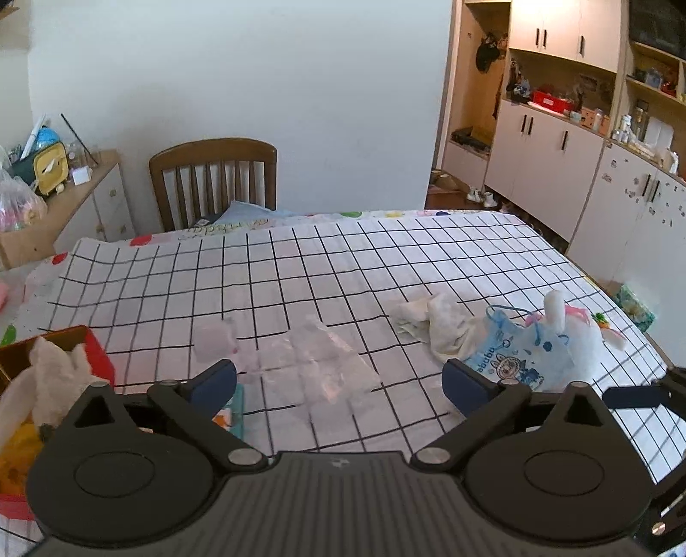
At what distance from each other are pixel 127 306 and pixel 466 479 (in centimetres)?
44.0

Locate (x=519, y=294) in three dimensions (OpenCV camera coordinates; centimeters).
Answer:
(27.1, 1.4, 43.4)

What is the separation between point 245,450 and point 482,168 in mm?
2957

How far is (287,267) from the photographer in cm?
44.9

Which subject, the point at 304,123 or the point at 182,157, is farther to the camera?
the point at 304,123

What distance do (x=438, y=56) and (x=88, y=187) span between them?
1341mm

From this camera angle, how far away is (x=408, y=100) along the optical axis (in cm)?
113.0

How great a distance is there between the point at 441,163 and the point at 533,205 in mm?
1188

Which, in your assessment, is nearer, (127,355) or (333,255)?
(127,355)

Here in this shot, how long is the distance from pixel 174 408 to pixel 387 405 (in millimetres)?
243

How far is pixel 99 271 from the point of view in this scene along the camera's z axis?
0.406 m

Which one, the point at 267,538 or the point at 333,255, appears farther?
the point at 333,255

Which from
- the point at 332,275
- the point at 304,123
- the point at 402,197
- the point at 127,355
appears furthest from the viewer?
the point at 402,197

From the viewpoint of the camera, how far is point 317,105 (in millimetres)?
1043

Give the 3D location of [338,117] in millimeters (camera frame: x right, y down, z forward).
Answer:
(-8, -633, 1099)

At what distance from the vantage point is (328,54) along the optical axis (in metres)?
0.929

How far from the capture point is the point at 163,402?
3.13 inches

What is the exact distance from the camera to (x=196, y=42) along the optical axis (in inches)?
29.57

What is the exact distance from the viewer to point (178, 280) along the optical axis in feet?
1.344

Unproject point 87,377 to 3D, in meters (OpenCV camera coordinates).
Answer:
(-0.200, 0.073, 0.189)

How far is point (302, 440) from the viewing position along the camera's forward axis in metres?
0.256

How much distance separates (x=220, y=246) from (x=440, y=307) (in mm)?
339

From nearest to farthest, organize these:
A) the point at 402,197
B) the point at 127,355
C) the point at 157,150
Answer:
the point at 127,355 → the point at 157,150 → the point at 402,197
